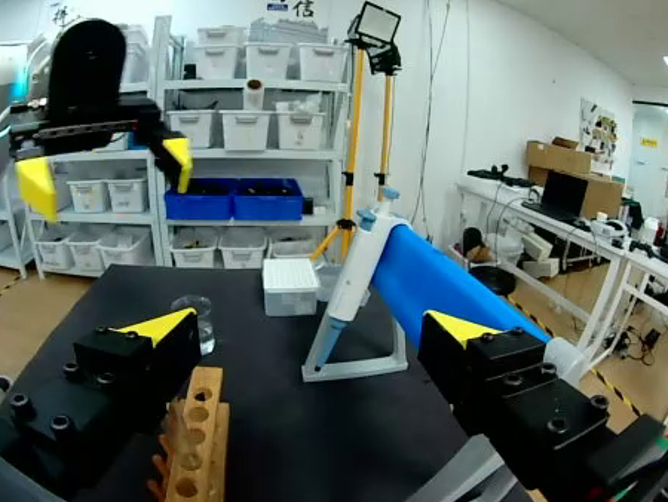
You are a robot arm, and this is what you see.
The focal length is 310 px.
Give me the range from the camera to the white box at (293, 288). 0.583 m.
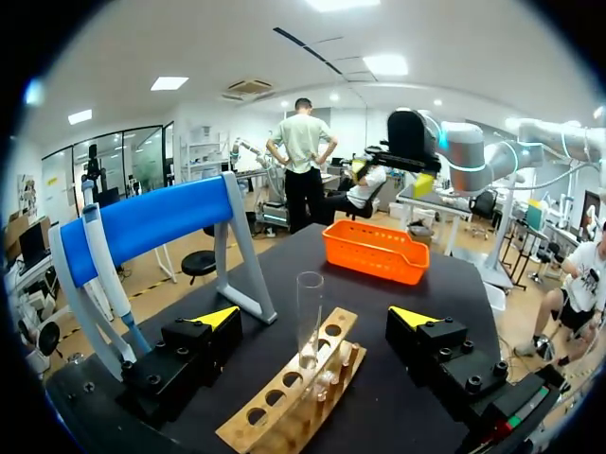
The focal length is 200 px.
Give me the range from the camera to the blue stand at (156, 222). 0.193 m.
